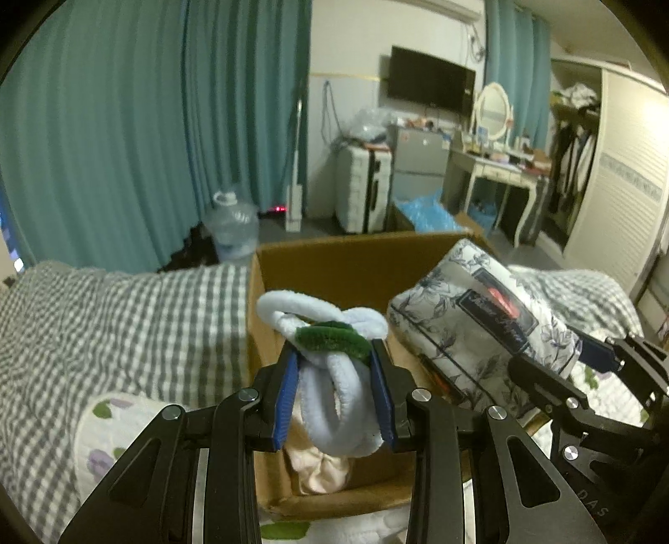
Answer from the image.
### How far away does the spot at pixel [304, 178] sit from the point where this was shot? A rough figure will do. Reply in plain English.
Estimated at 6 feet.

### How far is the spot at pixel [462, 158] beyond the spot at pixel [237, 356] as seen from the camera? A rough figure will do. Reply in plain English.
Estimated 4 feet.

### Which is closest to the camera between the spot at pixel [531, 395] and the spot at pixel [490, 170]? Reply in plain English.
the spot at pixel [531, 395]

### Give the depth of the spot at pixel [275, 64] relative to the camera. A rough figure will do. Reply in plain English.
Approximately 4 feet.

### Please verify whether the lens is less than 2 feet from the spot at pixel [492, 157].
No

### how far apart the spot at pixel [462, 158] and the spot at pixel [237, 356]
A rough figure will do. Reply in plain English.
6 feet

